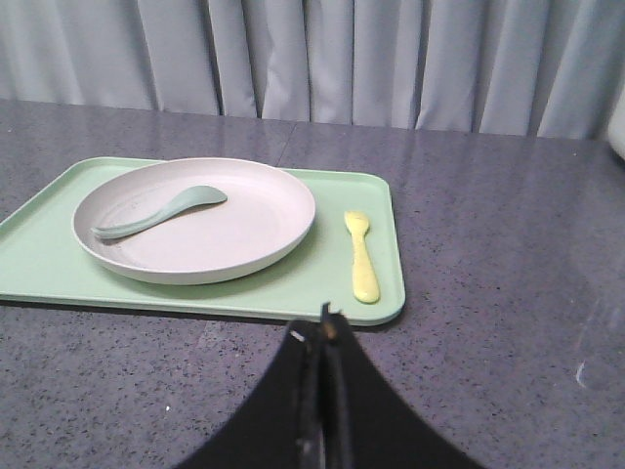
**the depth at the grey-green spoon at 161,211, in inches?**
19.3 inches.

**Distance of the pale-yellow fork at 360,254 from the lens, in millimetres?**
448 millimetres.

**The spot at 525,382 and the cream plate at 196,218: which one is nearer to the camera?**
The spot at 525,382.

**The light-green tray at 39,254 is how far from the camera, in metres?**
0.442 metres.

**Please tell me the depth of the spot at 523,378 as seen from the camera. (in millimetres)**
336 millimetres.

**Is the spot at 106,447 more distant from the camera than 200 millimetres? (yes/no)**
Yes.

